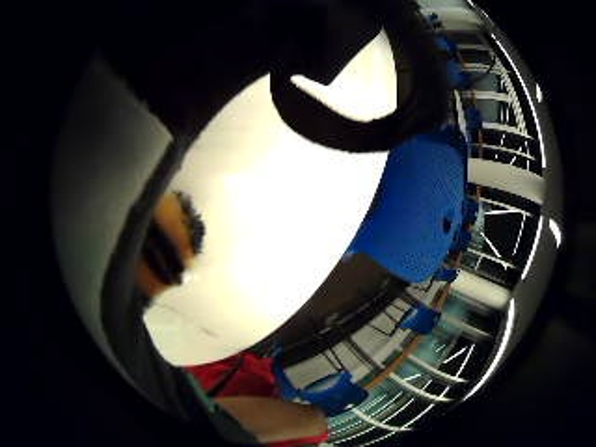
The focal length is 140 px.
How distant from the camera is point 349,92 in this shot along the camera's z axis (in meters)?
0.10

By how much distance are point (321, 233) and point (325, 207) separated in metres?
0.03

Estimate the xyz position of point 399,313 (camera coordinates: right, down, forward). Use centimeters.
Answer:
(182.7, 187.5, 193.0)

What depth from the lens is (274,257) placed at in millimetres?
111

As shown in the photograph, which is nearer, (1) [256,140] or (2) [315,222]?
(1) [256,140]

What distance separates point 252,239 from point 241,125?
0.08m

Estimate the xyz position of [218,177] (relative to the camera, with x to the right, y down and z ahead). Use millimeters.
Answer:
(-50, -22, 75)

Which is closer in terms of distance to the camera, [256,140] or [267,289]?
[256,140]

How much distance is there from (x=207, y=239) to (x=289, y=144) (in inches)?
3.35

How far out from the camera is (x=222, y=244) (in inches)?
3.48

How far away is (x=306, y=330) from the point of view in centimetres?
159.9

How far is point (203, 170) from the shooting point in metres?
0.07

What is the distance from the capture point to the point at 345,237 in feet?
0.48

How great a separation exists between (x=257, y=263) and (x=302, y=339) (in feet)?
7.57

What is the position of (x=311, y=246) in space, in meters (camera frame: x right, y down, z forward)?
(0.008, 0.029, 0.127)

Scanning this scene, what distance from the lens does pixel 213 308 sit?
0.10 meters

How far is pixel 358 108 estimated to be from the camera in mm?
108

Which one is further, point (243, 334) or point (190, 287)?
point (243, 334)

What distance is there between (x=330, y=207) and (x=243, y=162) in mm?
80

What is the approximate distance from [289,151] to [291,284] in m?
0.12

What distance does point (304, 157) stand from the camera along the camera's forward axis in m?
0.10
